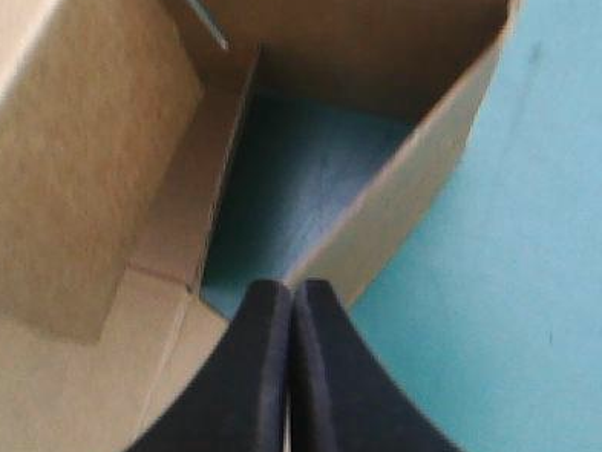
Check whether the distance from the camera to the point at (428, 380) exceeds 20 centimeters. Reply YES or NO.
YES

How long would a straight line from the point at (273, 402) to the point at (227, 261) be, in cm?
around 26.9 centimeters

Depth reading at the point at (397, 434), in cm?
around 8.1 centimeters

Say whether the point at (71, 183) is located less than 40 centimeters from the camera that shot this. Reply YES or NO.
YES

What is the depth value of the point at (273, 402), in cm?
around 8.7 centimeters

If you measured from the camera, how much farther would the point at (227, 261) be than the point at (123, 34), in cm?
around 9.3 centimeters

